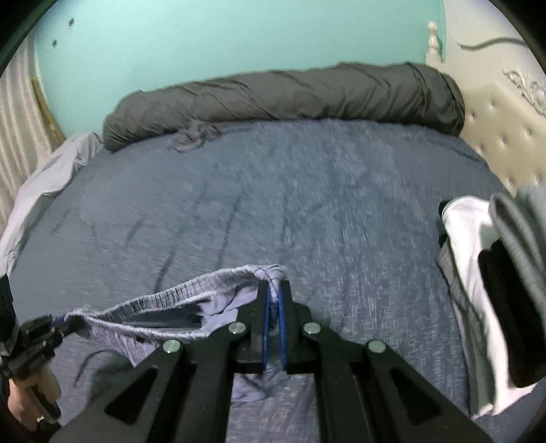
depth from camera for the surface at [351, 295]
A: 17.2 centimetres
B: 53.2 centimetres
C: 9.8 centimetres
D: 30.2 centimetres
Answer:
D
What is the distance between the camera and the surface at [326, 171]?
A: 24.0 centimetres
B: 50.3 centimetres
Answer:
B
So how far away from us is the surface at [243, 76] in this picture?
A: 130.5 centimetres
B: 74.1 centimetres
Answer:
B
How far is the surface at [211, 75] from me, looking through this camera?
A: 172.6 centimetres
B: 82.1 centimetres
Answer:
B
